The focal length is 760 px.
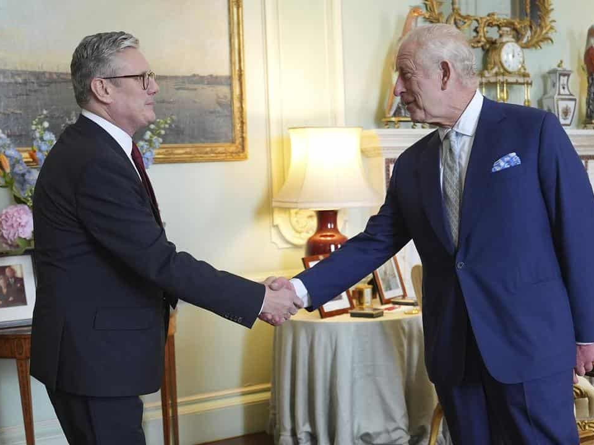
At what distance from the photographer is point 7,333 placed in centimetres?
348

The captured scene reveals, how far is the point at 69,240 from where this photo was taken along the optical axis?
2.24m

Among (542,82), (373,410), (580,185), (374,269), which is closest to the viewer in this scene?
(580,185)

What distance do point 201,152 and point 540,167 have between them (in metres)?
2.48

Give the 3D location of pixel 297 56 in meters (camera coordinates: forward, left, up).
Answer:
(4.56, -0.01, 0.99)

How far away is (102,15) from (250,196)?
50.4 inches

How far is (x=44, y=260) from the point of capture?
2280 mm

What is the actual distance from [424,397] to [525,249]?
1963 mm

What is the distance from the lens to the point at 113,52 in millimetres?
2346

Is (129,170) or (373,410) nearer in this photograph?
(129,170)

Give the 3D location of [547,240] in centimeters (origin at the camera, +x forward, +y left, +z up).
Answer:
(223, -74, -5)

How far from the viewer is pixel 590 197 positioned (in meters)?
2.21

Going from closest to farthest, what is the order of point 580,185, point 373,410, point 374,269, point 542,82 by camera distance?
point 580,185, point 374,269, point 373,410, point 542,82

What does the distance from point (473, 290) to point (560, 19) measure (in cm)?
393

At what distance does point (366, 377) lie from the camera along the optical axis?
12.6 ft

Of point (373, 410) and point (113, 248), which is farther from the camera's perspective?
point (373, 410)

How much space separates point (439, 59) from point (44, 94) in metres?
2.40

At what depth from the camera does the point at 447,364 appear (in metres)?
2.32

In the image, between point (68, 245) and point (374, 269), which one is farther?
point (374, 269)

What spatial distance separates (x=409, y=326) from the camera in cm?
388

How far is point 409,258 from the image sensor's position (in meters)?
4.69

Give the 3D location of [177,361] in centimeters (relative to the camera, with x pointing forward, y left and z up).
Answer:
(441, 69, -80)

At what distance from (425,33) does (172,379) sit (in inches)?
93.7
